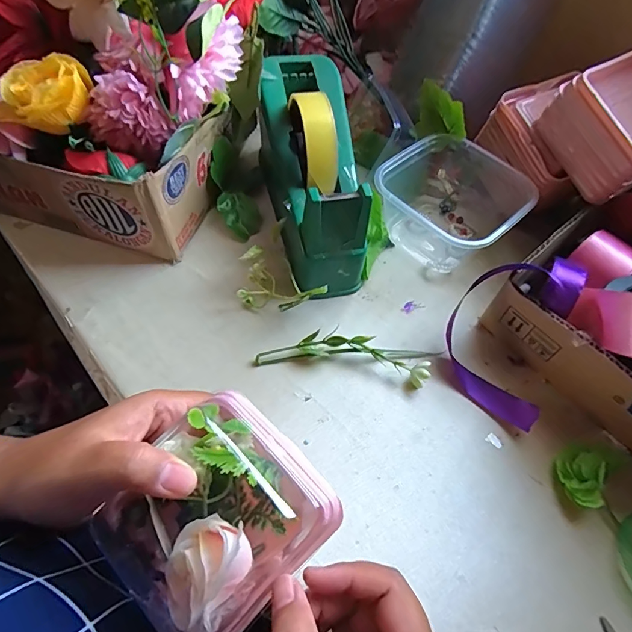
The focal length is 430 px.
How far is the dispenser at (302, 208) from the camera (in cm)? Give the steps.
Opposite edges: (281, 56), (345, 295)
True size ≈ 21.0 cm
Size in the image = √((345 − 281)² + (295 − 56)²) = 247 px
Distance from the camera = focal length × true size ÷ size in the image = 430 × 21.0 ÷ 247 = 36.6 cm
